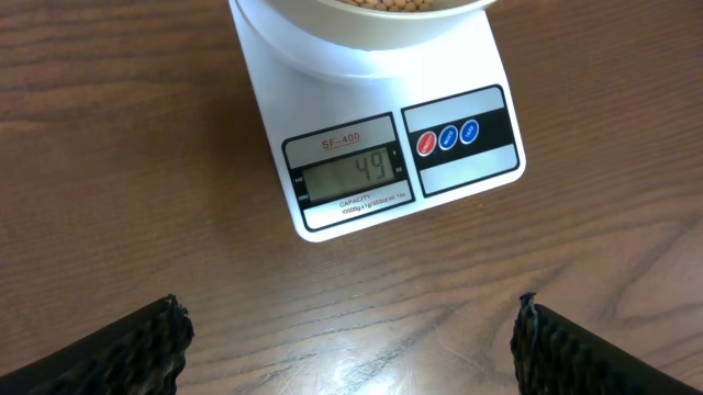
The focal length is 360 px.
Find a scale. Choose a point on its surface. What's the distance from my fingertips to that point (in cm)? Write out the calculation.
Where the fingertips would meet: at (350, 324), depth ≈ 9.5 cm
Scale: at (275, 76), depth ≈ 20.1 cm
Ahead = object depth - fingertip depth = 20.1 - 9.5 = 10.6 cm
Right of the fingertips ≈ -4.3 cm
Down from the fingertips ≈ -10.3 cm
Straight-line distance = sqrt(ahead^2 + right^2 + down^2) = sqrt(10.6^2 + (-4.3)^2 + (-10.3)^2) = 15.4 cm
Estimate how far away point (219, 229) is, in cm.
21.3
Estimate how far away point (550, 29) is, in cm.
25.2
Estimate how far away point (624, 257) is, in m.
0.24
